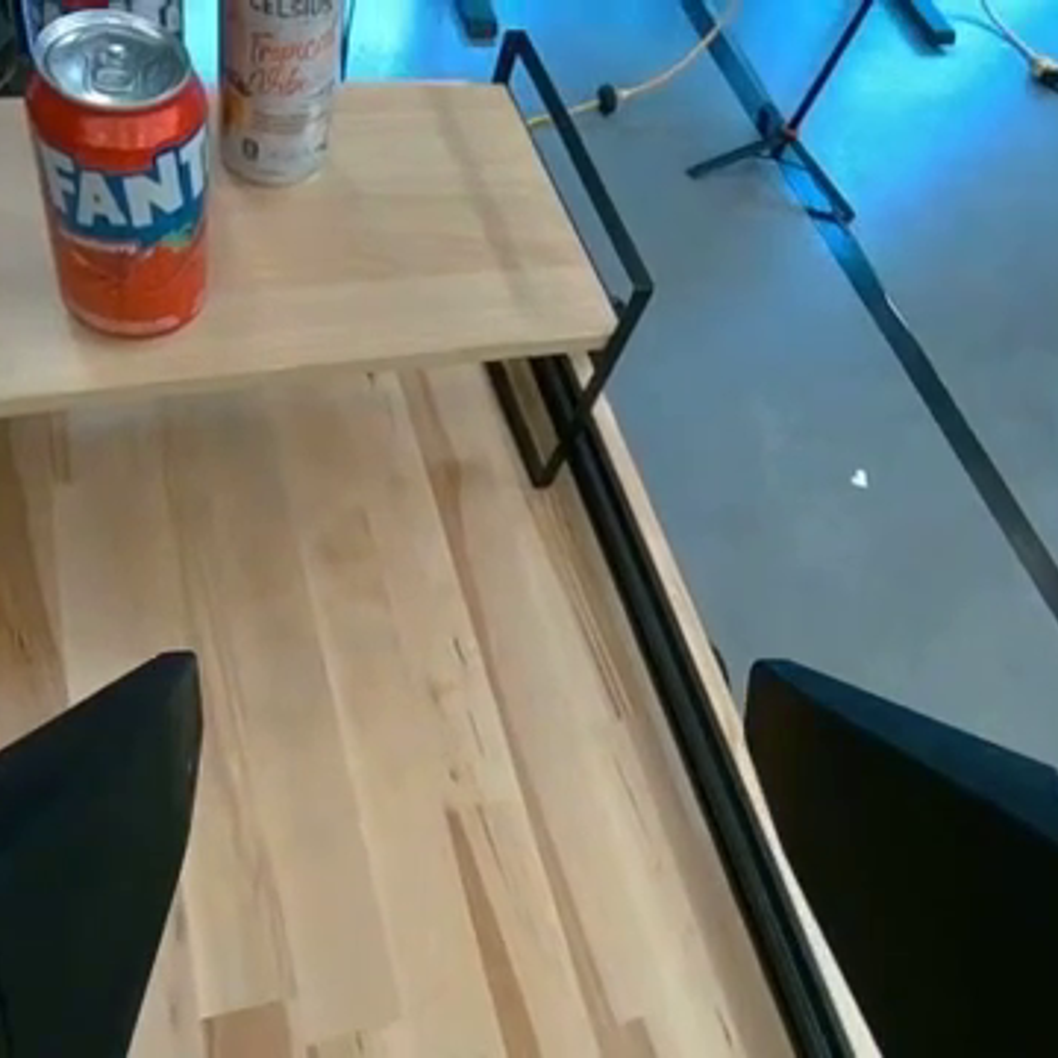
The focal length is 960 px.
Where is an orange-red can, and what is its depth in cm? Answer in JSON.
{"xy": [119, 177], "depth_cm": 34.7}
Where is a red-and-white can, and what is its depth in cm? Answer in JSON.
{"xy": [280, 92], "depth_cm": 44.5}
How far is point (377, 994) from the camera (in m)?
0.45
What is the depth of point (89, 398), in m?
0.41
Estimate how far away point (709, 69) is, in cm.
245.3
